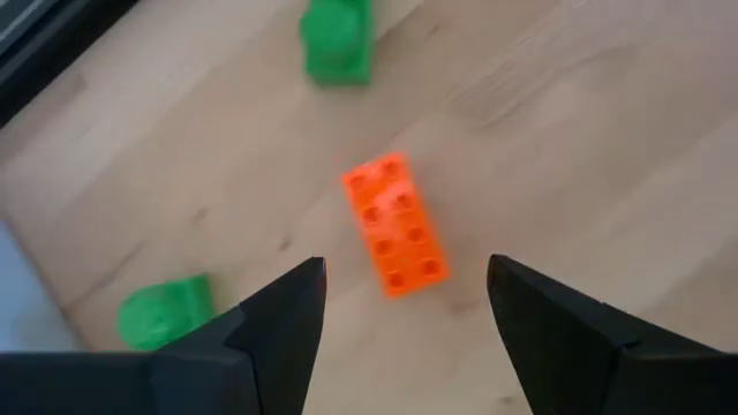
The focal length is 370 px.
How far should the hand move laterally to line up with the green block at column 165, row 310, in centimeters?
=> Probably 10.8cm to the left.
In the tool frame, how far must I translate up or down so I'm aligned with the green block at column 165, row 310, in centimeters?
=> Shift 4.9cm down.
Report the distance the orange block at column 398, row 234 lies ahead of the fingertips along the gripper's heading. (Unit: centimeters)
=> 6.0cm forward.
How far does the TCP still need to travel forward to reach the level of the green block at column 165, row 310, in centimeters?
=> 5.2cm from the fingertips.
